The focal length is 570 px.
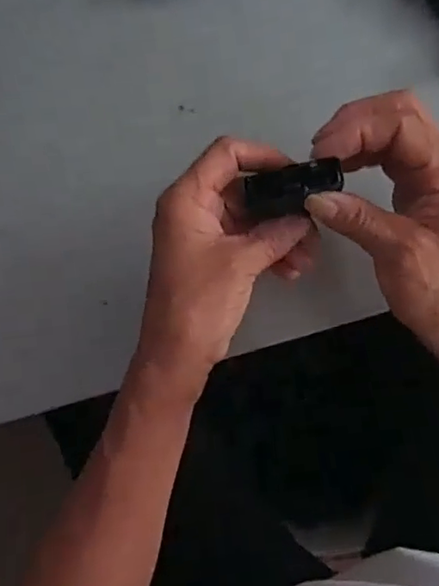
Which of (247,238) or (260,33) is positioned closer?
(247,238)

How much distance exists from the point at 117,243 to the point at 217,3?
17.8 centimetres

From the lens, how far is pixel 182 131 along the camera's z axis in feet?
1.258

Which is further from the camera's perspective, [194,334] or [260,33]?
[260,33]

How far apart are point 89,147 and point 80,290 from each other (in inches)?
3.78

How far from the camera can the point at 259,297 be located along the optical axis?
0.365 meters

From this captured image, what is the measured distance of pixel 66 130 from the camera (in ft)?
1.256

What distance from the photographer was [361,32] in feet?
1.181

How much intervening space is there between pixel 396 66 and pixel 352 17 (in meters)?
0.043

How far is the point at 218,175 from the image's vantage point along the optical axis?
0.948ft

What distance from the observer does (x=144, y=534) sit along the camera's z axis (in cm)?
33.7

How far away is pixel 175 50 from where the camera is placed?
382mm

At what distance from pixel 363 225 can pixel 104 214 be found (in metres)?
0.184

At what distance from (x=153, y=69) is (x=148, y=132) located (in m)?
0.043

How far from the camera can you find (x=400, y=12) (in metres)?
0.356

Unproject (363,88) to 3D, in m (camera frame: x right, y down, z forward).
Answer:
(0.093, -0.133, 0.360)

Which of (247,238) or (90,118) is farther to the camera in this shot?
(90,118)

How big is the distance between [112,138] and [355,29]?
0.577 feet

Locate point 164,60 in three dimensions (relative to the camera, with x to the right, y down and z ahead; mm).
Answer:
(-37, -160, 382)

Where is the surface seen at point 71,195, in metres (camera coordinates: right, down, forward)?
(-0.098, -0.066, 0.383)

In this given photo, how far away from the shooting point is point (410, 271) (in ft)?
0.893
